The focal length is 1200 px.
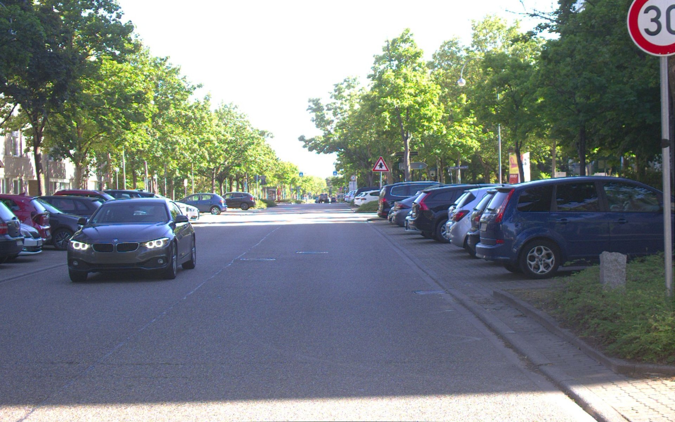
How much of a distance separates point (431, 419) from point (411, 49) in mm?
52412

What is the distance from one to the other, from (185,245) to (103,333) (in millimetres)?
8148

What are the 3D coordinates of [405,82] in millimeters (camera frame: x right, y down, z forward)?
(3428, -6015, 58674)

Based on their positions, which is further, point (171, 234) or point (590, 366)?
point (171, 234)

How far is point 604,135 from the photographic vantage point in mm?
49020

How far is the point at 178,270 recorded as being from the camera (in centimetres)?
2091

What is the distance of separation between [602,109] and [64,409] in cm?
3399

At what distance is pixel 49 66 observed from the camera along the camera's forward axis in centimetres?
4619

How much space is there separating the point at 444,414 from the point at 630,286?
4.15m

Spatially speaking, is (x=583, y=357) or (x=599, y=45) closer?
(x=583, y=357)

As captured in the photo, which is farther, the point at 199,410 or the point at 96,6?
the point at 96,6

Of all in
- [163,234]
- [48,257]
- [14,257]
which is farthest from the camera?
[48,257]

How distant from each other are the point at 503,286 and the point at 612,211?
224cm

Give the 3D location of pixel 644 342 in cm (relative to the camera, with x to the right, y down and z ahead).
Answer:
(251, 109, 975)

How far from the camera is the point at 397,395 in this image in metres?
9.06

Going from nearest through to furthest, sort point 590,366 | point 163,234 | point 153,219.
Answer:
point 590,366 → point 163,234 → point 153,219

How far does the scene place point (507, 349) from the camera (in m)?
11.5

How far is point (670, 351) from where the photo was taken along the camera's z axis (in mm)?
9419

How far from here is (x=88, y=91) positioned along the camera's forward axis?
159 ft

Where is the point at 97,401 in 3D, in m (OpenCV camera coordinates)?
(-1.73, 1.41, 8.78)

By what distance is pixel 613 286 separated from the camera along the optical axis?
12258 mm

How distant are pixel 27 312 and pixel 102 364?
16.3ft

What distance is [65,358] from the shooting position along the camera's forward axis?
11093mm
